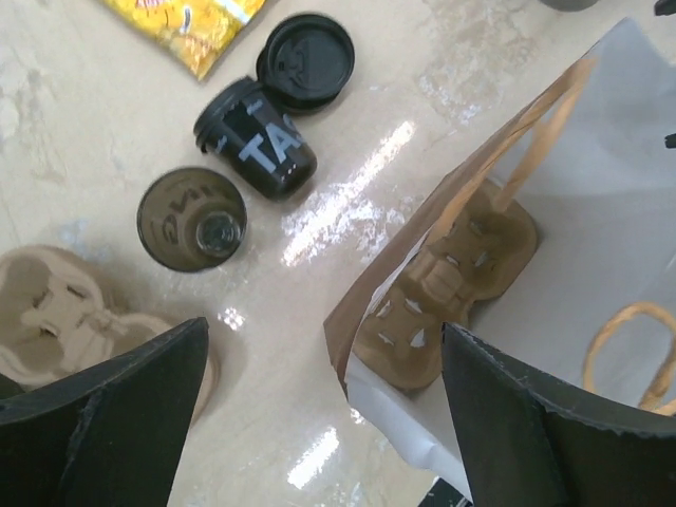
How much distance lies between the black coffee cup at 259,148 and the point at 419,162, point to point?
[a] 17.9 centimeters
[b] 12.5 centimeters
a
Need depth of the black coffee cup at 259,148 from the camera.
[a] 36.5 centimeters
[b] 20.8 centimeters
a
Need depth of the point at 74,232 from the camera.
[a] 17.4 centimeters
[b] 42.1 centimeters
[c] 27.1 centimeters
b
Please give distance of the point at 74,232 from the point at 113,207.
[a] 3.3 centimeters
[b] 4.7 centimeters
b
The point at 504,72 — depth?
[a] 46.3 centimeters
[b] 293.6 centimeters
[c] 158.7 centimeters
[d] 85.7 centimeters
a
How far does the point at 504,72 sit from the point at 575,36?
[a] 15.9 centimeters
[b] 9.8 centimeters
b
